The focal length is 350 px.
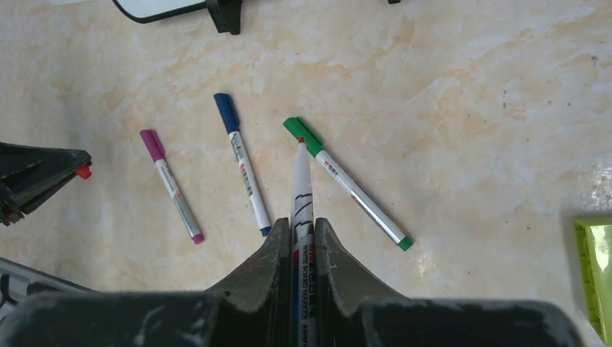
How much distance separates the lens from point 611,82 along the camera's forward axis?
19.5cm

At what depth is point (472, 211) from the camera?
23.2 centimetres

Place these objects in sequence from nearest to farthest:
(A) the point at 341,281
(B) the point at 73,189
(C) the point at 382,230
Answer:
(A) the point at 341,281
(C) the point at 382,230
(B) the point at 73,189

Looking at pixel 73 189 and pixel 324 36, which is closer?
pixel 324 36

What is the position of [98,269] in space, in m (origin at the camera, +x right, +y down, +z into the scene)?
(-0.264, 0.122, 0.440)

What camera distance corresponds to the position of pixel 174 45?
0.368 m

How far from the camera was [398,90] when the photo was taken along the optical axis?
25.6cm

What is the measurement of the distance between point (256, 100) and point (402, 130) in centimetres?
13.8

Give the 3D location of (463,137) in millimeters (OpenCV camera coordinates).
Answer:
(109, -25, 234)

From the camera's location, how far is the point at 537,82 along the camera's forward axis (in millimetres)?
213

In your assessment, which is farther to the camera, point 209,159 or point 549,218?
point 209,159

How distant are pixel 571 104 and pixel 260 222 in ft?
0.793

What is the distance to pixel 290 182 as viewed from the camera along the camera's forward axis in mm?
302

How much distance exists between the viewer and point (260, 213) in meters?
0.306

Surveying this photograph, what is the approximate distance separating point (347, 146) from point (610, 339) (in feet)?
0.639

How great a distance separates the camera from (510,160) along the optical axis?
0.723 ft

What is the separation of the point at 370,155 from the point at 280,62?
0.384 ft

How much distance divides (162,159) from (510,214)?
1.071 ft

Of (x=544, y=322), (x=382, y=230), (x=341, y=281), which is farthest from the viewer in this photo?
(x=382, y=230)

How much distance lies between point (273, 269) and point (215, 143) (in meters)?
0.274

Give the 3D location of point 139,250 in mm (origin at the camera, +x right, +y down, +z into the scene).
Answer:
(-193, 90, 401)

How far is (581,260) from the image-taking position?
0.659 ft
